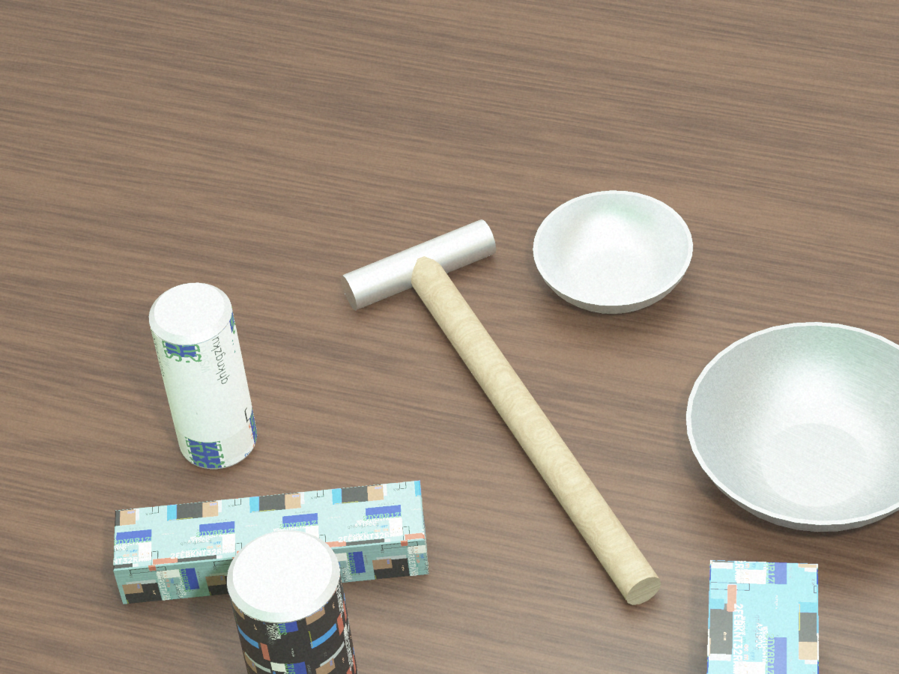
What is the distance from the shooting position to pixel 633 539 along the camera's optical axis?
1.521 m

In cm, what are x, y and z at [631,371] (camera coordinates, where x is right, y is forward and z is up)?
(12.5, 161.6, -2.4)

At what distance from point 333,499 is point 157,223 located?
33.0 cm

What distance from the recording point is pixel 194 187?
1.766m

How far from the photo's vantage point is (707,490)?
5.065 ft

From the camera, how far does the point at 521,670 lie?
1.460 metres

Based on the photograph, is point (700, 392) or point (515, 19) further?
point (515, 19)

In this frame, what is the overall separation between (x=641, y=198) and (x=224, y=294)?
1.105ft

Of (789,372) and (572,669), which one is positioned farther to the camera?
(789,372)

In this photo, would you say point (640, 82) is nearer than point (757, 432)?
No

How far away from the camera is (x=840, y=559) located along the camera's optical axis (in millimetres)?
1500

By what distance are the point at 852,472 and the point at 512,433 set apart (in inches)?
8.93

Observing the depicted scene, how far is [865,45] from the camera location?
1.820 meters

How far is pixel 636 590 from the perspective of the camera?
4.834ft

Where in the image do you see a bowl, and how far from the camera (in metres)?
(802,425), 1.569 metres

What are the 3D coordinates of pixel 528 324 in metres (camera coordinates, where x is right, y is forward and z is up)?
(0.055, 1.651, 0.009)

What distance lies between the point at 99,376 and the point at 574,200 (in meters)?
0.358

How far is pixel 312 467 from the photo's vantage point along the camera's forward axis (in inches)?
62.16
